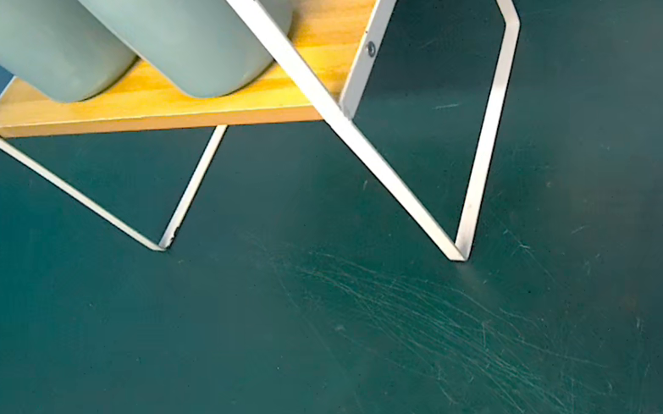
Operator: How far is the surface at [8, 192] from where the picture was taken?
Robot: 746 mm.
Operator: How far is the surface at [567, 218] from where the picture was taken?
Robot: 349 mm.
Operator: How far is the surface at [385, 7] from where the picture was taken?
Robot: 299 mm.
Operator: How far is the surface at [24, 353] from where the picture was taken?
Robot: 576 mm.
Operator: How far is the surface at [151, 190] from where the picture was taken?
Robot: 607 mm.
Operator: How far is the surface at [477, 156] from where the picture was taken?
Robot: 411 mm.
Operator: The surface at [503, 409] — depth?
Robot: 318 mm.
